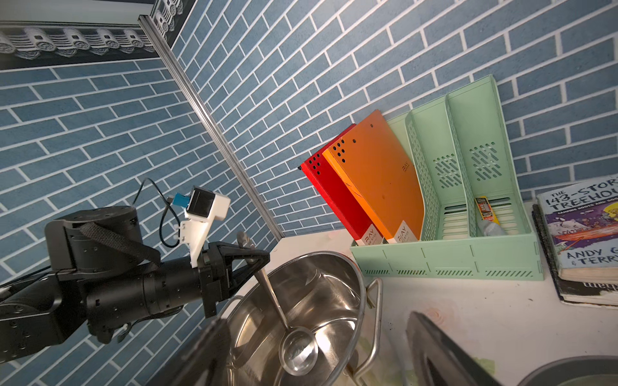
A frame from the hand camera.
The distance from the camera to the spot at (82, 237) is 0.214 meters.
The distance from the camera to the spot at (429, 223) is 0.501 meters.
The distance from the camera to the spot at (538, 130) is 0.450 meters.
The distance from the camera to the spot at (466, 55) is 0.452 meters.
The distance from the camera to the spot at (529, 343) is 0.298 meters.
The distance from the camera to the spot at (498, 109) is 0.434 meters.
